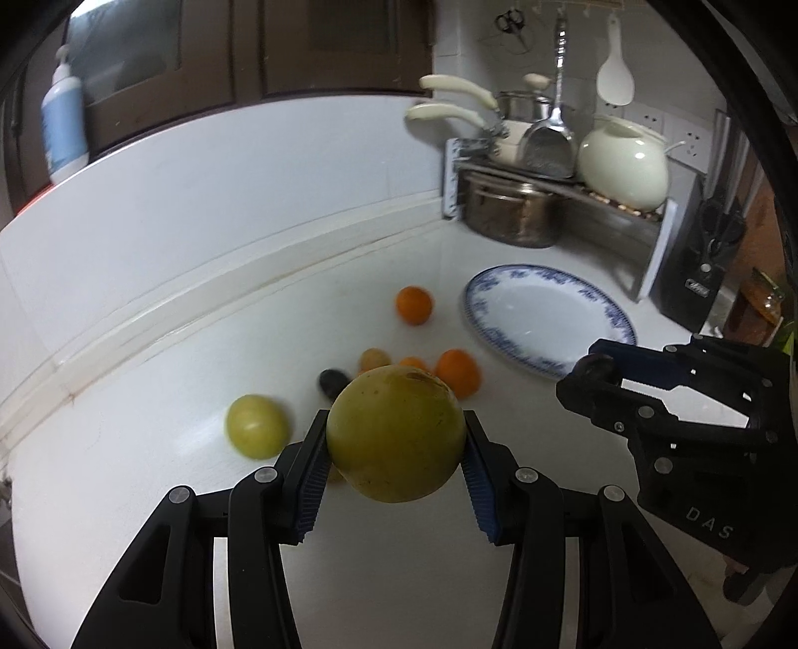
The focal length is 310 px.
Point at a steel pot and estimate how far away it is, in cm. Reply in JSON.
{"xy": [511, 212], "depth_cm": 44.5}
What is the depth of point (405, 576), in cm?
14.2
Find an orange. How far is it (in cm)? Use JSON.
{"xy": [458, 370], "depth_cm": 22.9}
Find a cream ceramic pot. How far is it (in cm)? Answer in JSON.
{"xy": [622, 161], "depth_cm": 27.1}
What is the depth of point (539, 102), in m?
0.344
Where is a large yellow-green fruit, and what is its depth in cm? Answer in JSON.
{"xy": [394, 424], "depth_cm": 8.2}
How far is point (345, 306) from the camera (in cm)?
34.8
